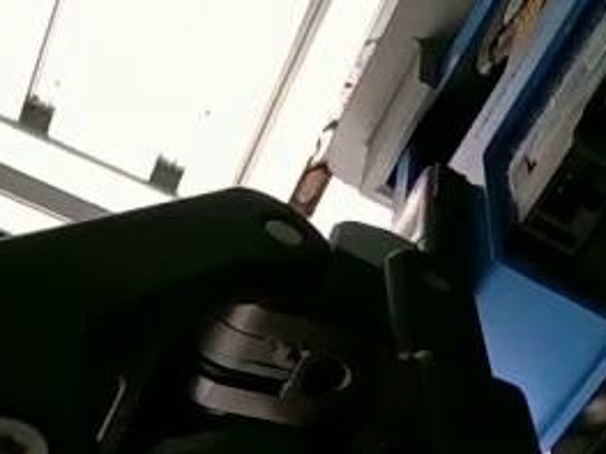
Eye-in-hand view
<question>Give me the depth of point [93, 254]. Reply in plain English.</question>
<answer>From where the picture was taken, point [93, 254] is about 96 mm away.</answer>
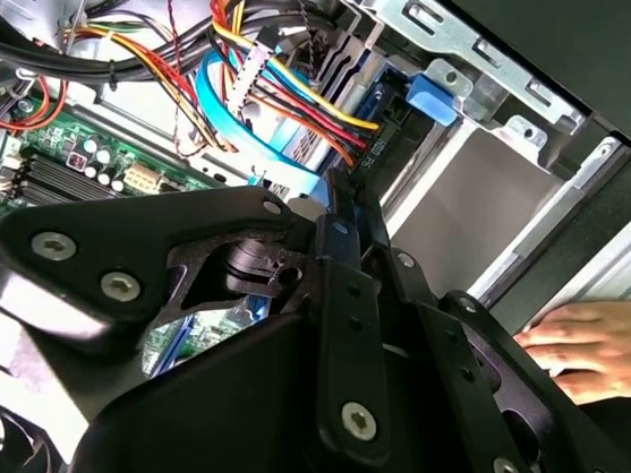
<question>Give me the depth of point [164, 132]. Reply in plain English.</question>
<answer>From where the picture was taken, point [164, 132] is about 300 mm away.</answer>
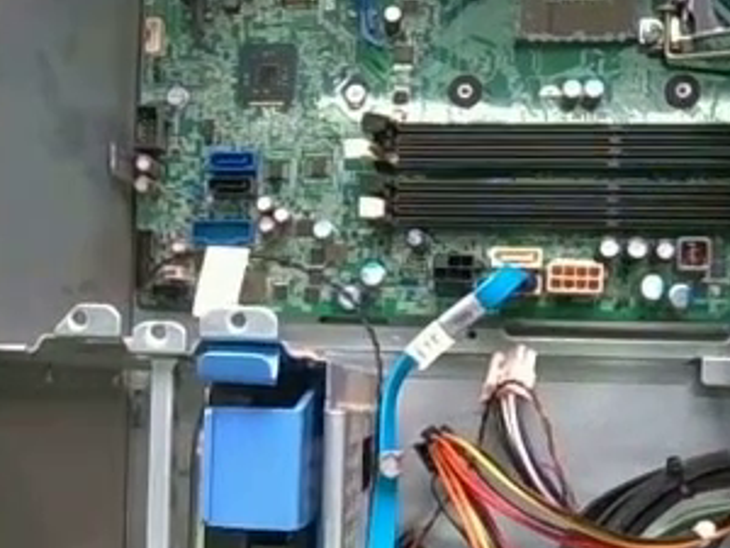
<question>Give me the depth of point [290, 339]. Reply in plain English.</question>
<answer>From where the picture was taken, point [290, 339] is about 361 mm away.</answer>
